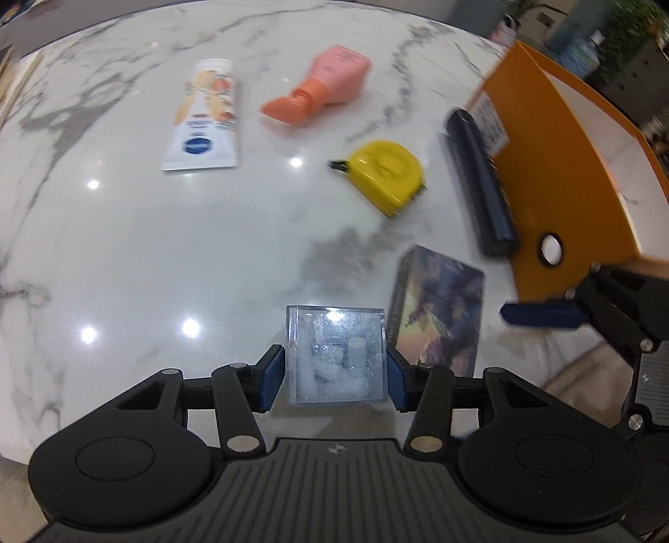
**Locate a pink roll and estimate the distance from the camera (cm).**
I can't answer that: there isn't a pink roll in the photo.

**What's the distance between the point at 244,94 and the point at 466,130? Roughly is fine. Tell me briefly.**
approx 20 centimetres

**Give a pixel on the dark long case, and its distance along the optical axis in cm.**
479,180, 22 centimetres

**Find a yellow tape measure. Give the pixel, then the depth in cm.**
387,178, 21 centimetres

**How far back from the lens is the point at 343,268? Roughly is fine. Tell me briefly.**
Estimated at 20 centimetres.

**Point to the orange bin, then give the depth in cm.**
556,167, 17 centimetres

**Checking: how far is the cream tube at 207,117 from the point at 399,56? Roughly is fine. Tell me briefly.**
Approximately 26 centimetres.

